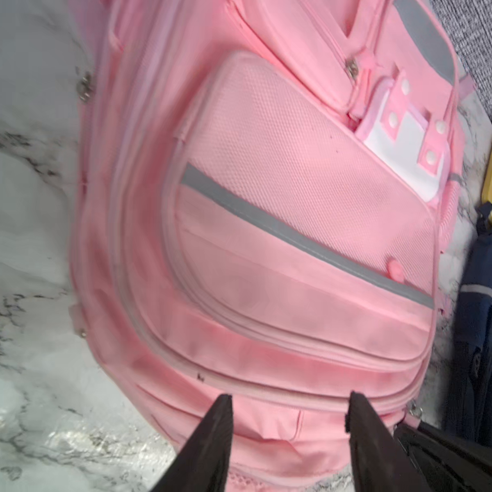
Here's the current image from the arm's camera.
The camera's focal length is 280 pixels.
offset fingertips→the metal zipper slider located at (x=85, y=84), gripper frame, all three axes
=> left by 122 millimeters, up by 96 millimeters and forward by 133 millimeters
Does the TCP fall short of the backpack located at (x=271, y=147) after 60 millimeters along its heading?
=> yes
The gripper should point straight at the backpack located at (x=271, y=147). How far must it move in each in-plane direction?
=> left by 6 millimeters and up by 66 millimeters
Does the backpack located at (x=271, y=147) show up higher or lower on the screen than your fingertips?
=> higher
